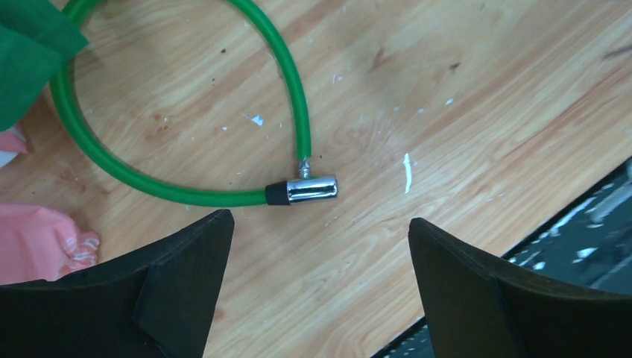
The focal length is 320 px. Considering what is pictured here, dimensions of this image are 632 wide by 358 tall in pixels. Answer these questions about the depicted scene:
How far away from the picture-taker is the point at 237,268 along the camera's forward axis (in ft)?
0.916

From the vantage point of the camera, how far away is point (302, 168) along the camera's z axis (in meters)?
0.261

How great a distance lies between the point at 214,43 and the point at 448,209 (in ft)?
0.810

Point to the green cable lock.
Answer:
[298,98]

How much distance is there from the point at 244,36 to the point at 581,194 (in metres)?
0.327

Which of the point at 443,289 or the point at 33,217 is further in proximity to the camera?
the point at 33,217

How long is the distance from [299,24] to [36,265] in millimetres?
265

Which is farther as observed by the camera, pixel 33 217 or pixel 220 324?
pixel 220 324

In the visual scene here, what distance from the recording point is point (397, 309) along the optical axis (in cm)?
28.3

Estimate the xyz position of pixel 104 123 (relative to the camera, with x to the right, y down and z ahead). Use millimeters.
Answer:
(-185, -50, 272)

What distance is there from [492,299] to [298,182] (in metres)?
0.192

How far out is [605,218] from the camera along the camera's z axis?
284 mm

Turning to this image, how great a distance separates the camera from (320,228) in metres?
0.279

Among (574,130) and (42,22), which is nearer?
(42,22)

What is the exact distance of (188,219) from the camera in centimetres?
27.7

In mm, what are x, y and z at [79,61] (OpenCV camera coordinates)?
(-205, -102, 269)

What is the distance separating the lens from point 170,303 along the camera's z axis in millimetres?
91

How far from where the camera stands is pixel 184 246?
3.92 inches
